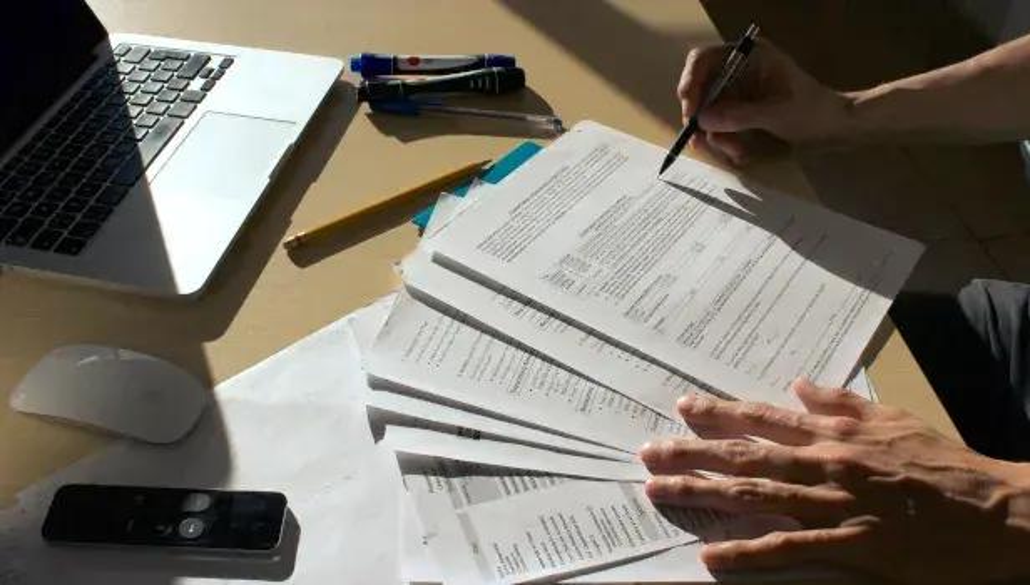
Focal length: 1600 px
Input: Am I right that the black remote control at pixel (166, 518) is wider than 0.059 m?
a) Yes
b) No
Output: b
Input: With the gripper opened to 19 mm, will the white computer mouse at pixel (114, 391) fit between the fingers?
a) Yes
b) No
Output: b
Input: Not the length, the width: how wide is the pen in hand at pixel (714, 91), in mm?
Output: 8 mm
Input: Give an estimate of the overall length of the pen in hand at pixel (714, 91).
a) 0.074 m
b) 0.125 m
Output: b
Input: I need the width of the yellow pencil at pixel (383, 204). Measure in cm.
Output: 0.7 cm
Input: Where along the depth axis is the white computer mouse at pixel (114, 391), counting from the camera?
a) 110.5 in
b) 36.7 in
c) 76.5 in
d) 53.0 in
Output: b
